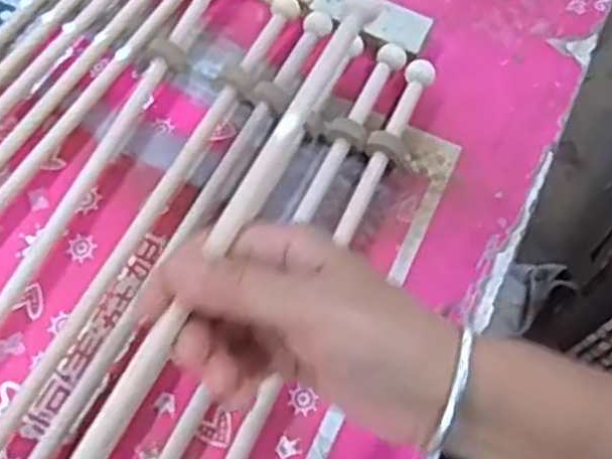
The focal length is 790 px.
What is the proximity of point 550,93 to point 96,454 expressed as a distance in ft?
1.166

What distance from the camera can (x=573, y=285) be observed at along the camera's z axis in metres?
1.095

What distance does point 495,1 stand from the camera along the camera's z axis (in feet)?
1.781

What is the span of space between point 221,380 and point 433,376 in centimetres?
8.7

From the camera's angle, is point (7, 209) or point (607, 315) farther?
point (607, 315)

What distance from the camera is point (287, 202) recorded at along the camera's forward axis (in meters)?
0.484

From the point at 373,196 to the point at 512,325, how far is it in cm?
69.1

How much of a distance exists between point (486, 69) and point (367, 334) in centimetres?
27.4

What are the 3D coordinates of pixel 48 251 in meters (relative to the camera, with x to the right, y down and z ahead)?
(-0.152, 0.012, 0.475)

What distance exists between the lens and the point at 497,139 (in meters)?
0.506

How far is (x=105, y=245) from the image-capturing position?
0.478 meters

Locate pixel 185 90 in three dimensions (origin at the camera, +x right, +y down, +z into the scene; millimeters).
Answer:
(-79, -92, 516)

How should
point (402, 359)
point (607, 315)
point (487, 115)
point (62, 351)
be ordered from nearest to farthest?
point (402, 359) → point (62, 351) → point (487, 115) → point (607, 315)

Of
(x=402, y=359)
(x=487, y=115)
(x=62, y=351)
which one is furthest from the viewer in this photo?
(x=487, y=115)

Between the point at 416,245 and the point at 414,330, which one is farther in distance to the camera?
the point at 416,245

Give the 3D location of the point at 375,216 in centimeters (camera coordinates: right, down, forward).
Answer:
(4.3, -0.8, 48.5)

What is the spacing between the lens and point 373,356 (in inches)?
12.53

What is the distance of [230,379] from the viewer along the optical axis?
33.4 centimetres

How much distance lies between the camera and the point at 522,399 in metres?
0.319

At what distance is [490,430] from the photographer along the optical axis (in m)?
0.330

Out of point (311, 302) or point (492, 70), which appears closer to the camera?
point (311, 302)

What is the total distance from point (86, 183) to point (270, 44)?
14.9 cm

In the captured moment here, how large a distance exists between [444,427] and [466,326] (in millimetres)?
41
